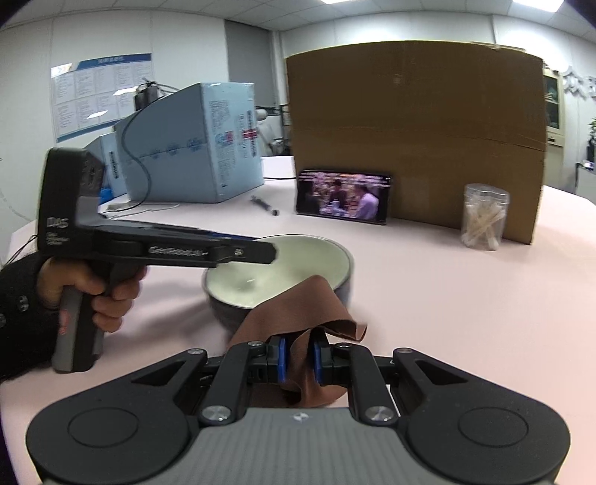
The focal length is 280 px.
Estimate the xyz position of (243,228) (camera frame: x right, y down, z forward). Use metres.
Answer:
(-0.090, -0.059, 0.443)

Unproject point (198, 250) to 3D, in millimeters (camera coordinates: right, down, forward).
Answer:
(-65, -9, 175)

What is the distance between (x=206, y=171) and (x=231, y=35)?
153.91 inches

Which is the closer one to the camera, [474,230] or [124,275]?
[124,275]

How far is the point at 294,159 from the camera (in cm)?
47.1

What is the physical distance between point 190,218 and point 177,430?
20.90 inches

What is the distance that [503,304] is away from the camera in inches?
8.58

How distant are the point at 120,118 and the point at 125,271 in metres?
2.983

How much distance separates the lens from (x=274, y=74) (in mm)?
3739

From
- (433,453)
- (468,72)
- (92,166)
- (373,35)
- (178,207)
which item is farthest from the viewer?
(373,35)

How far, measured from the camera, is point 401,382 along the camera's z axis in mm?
78

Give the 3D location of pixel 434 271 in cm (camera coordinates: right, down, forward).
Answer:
(14.9, 0.7, 28.1)

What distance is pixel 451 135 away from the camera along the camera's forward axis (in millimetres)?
313

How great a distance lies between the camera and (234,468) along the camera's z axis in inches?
1.55

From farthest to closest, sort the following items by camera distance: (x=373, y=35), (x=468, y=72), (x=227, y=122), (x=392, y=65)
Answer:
1. (x=373, y=35)
2. (x=227, y=122)
3. (x=392, y=65)
4. (x=468, y=72)

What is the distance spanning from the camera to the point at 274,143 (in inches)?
119.67

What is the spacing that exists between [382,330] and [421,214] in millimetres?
254

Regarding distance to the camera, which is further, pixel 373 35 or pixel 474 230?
pixel 373 35

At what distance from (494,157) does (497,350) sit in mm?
266

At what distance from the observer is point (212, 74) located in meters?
2.878

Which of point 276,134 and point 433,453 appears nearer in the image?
point 433,453

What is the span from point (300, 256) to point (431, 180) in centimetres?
25.8

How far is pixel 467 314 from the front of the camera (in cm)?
21.6
